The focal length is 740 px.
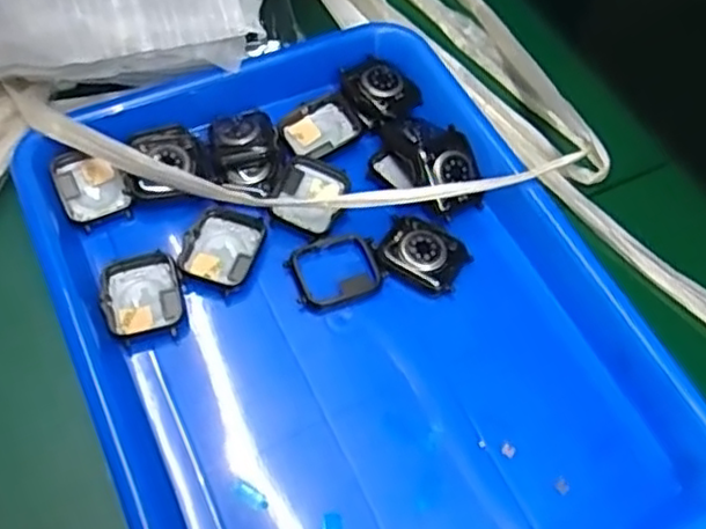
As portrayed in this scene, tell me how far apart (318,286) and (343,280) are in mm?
13

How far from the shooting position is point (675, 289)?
408 millimetres

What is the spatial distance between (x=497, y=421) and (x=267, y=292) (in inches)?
5.11

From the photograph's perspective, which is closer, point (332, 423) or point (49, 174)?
point (332, 423)

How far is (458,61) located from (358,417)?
0.783 ft

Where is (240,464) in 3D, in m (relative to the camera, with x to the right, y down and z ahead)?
(-0.051, 0.091, 0.341)

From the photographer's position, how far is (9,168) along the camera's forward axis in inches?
15.38

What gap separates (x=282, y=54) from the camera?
1.426 ft

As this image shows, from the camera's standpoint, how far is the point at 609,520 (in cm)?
33.7

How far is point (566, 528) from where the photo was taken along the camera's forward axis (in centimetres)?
33.4

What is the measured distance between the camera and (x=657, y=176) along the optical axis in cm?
45.2

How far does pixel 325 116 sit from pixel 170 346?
0.536 feet

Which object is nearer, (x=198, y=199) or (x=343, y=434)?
(x=343, y=434)

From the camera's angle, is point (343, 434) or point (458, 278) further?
point (458, 278)

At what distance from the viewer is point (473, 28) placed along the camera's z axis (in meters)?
0.50

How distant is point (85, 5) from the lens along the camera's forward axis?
36.5cm

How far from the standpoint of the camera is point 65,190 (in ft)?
1.31

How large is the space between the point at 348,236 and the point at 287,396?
91 mm

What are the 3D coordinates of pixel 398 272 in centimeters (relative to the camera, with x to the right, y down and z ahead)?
(2.4, 0.4, 39.2)

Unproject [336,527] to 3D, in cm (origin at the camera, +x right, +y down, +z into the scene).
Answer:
(-0.7, 11.5, 33.0)

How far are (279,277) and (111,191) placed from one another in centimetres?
10.8
